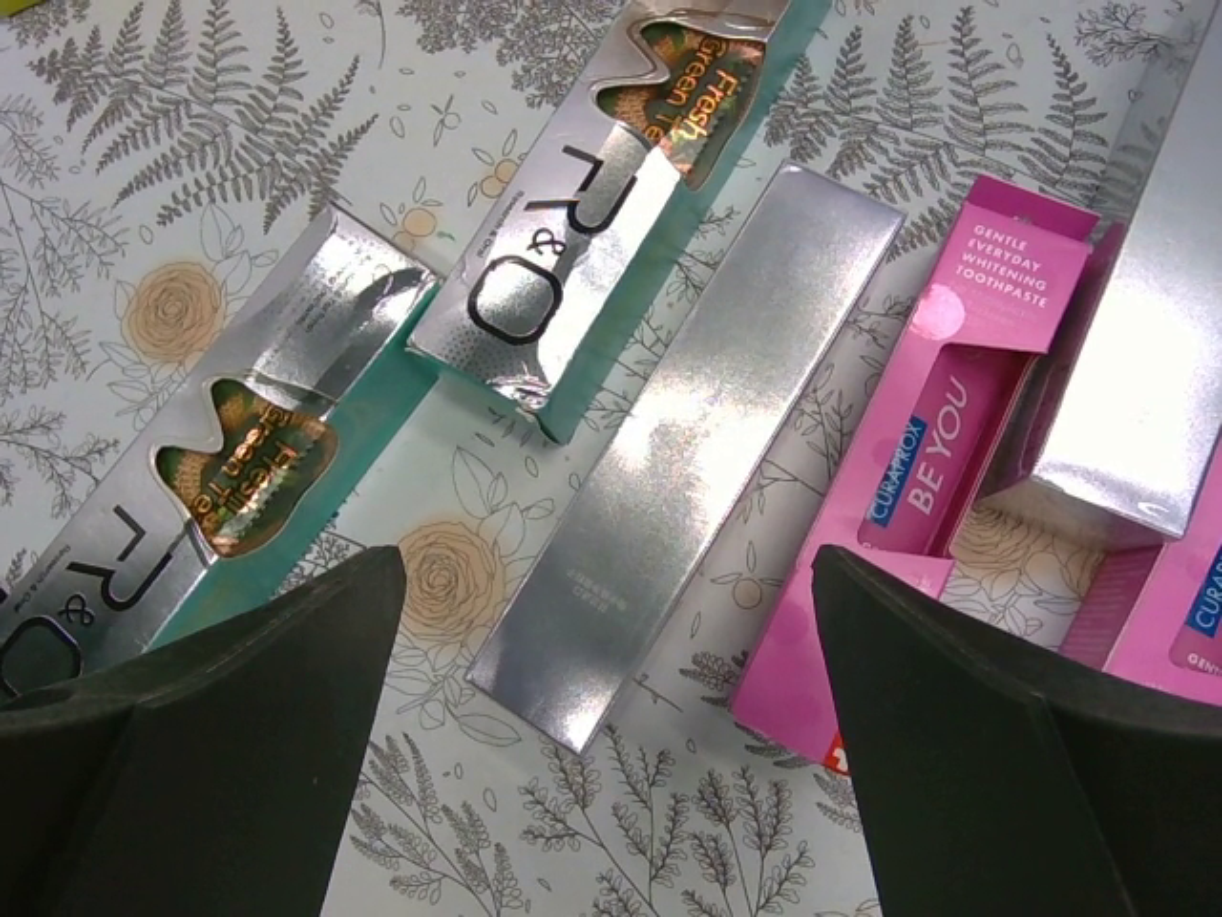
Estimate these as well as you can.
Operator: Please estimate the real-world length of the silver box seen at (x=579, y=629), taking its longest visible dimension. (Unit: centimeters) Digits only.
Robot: 16.4
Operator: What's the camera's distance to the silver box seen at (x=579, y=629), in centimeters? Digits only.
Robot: 19.2
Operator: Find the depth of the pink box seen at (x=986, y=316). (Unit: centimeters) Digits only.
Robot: 20.3
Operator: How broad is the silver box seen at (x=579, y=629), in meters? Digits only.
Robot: 0.035
